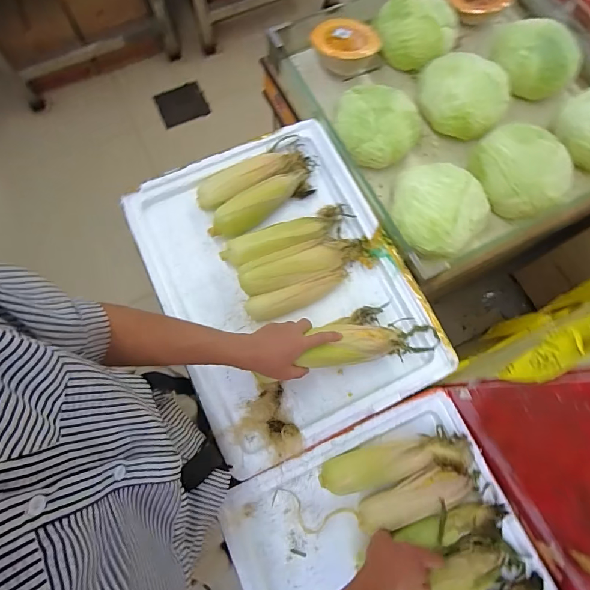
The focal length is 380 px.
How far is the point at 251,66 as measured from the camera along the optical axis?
1.637 metres

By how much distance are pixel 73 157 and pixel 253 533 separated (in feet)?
6.049

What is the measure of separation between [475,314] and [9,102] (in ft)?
7.114

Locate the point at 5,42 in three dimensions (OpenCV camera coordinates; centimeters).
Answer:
(-127.4, -110.7, 166.6)

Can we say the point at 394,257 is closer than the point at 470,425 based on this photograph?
No

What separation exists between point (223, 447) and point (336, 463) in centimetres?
19.1

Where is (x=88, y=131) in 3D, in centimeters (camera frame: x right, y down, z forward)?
(-94.7, -74.9, 173.4)

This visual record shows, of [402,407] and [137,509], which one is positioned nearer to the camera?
[137,509]

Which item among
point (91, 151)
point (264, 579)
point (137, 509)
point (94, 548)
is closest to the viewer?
point (94, 548)

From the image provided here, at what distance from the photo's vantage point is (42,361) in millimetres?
301

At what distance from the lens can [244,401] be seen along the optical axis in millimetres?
695

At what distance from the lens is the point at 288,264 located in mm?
694

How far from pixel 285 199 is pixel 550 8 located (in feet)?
2.720

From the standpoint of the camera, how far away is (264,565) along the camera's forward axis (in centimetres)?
62.2

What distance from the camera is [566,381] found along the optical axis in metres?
0.380

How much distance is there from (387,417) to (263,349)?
0.271 m

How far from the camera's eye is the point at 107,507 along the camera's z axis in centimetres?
31.9

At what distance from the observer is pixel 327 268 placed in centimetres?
70.4

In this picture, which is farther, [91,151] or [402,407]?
[91,151]

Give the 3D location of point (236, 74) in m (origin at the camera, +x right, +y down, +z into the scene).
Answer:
(-0.256, -0.963, 1.657)

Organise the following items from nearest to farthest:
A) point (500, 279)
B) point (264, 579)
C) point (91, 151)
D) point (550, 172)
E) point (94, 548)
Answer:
1. point (94, 548)
2. point (264, 579)
3. point (550, 172)
4. point (500, 279)
5. point (91, 151)

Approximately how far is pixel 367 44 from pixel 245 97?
923mm

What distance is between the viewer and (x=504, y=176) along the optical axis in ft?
2.361
